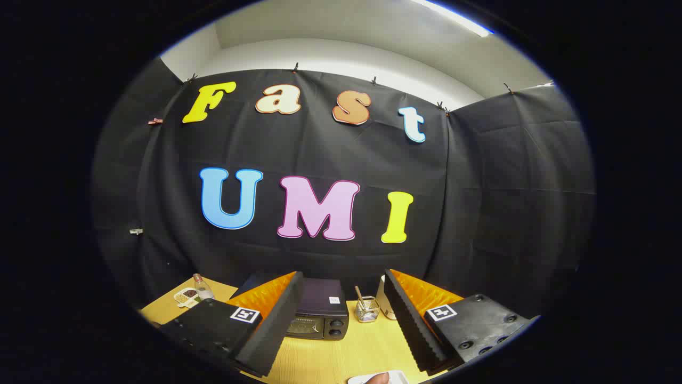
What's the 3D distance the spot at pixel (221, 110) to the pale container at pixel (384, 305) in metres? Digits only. 1.426
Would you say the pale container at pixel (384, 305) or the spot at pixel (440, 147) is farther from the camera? spot at pixel (440, 147)
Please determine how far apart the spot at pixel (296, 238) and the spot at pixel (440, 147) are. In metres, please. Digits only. 1.111
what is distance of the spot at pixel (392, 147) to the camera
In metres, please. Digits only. 0.932
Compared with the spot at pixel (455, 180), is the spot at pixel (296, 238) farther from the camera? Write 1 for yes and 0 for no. 0
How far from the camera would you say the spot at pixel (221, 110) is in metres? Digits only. 0.693
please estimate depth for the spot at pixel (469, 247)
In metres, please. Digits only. 0.794
